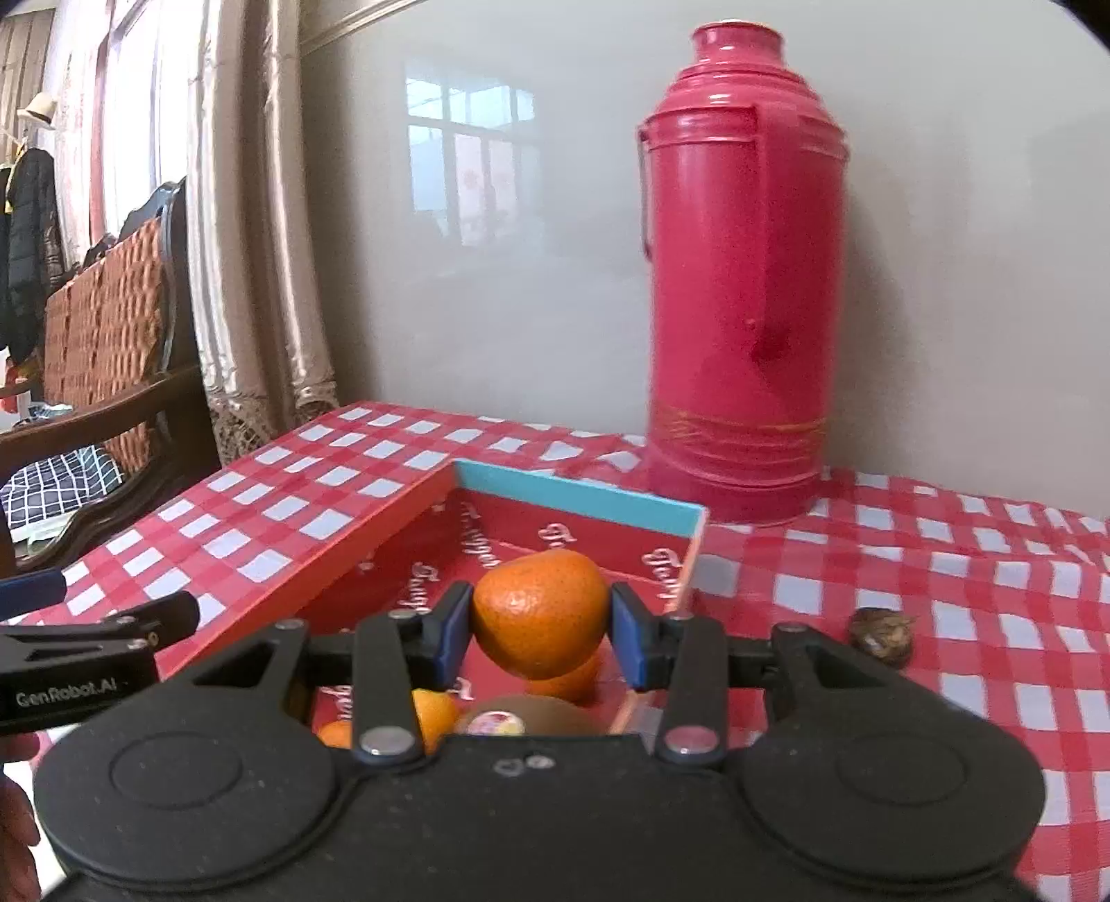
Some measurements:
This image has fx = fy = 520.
Which way would you flick the small orange at pixel (538,613), left or right from the camera's view, to widen its gap to the tall pink thermos?
left
Pulling the tall pink thermos toward the side edge of the photo it's closest to: left or right?
right
Making a collage where they overlap and the real depth order is kept, which of the tall pink thermos or the small orange at pixel (538,613) goes behind?
the tall pink thermos
For which would a laser rangefinder at the camera measure a shorter light flight time: the small orange at pixel (538,613) or the tall pink thermos?
the small orange
